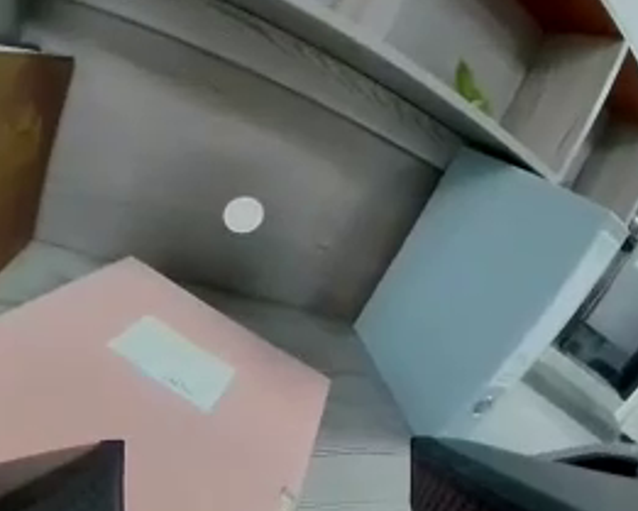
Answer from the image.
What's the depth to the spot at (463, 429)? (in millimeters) ~407 mm
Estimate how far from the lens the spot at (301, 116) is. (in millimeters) ~425 mm
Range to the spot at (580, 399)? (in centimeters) ~284.0 cm
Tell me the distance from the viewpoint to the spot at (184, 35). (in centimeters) ~33.0 cm
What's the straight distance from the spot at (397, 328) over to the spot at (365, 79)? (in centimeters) ~32.6 cm
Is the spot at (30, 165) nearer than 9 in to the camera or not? no
